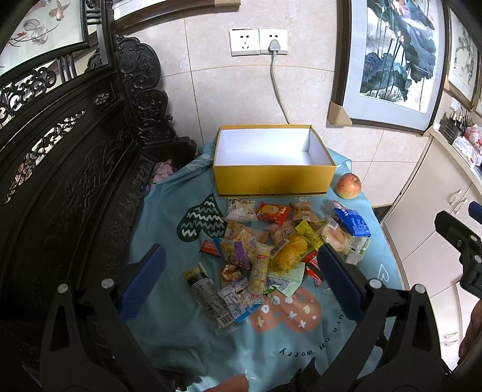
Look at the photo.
The arm must reach the apple, starting from the red snack packet seen at (268, 213); which direction across the image is that, right or left?
A: left
B: right
Answer:
B
If the apple were packed so it is in the same image column as the red snack packet seen at (268, 213), would that mean pushing it left?
A: no
B: yes
Answer:
B
